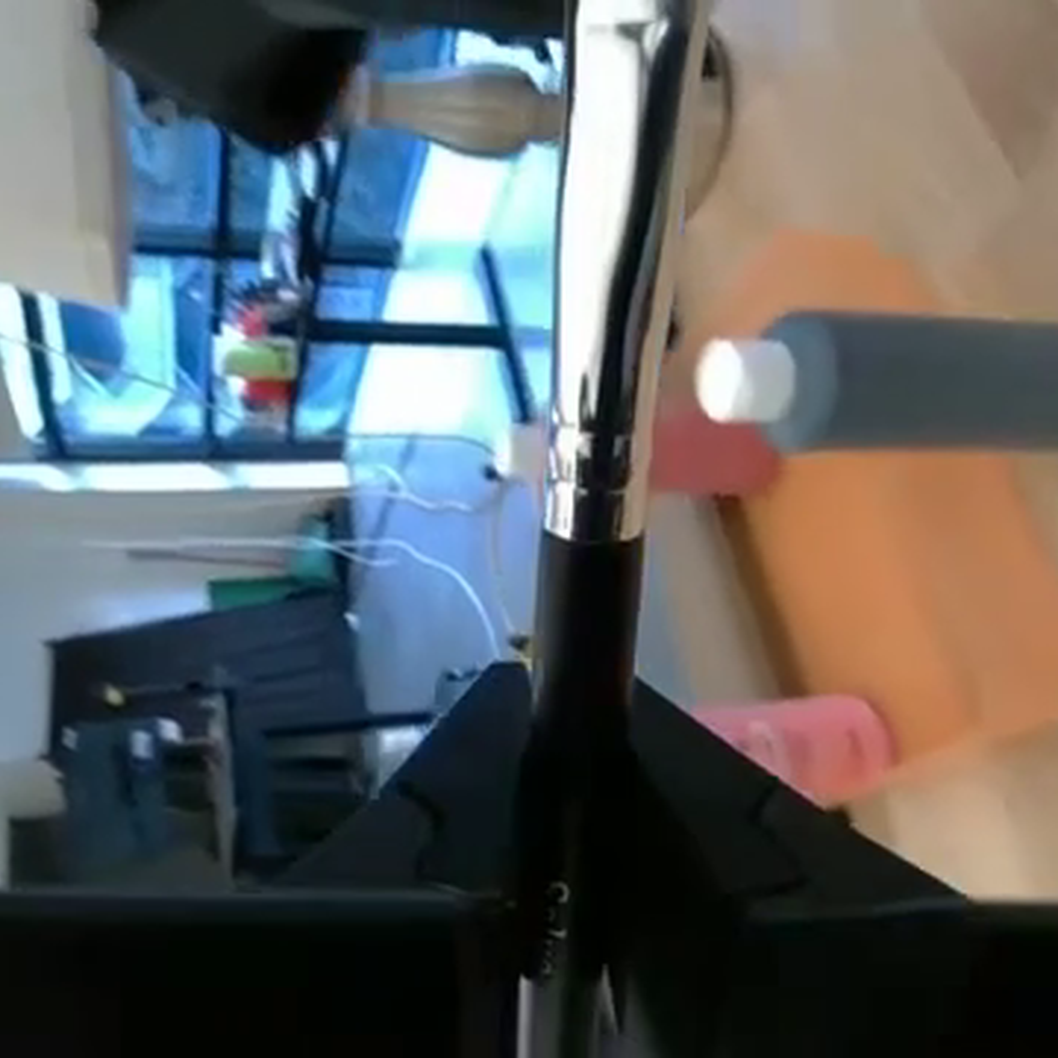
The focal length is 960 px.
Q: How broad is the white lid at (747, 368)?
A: 3.3 cm
